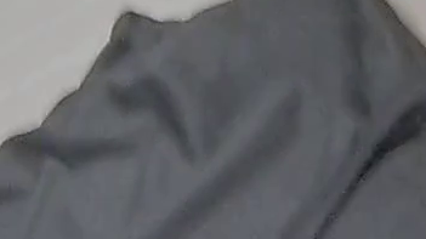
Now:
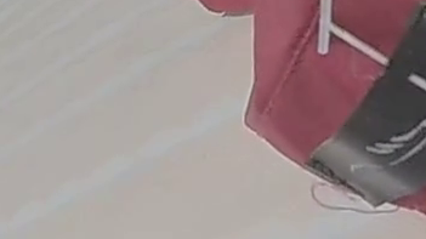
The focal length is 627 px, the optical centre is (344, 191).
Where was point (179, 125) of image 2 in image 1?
out of view
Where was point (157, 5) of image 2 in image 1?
out of view
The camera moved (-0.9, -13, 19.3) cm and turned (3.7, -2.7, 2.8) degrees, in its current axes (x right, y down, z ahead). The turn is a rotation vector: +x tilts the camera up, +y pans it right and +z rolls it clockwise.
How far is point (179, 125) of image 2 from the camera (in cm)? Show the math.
Match in image 1: out of view, so can't triangulate
Depth ≈ 24.8 cm
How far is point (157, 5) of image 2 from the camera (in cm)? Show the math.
Match in image 1: out of view, so can't triangulate
Depth ≈ 35.7 cm
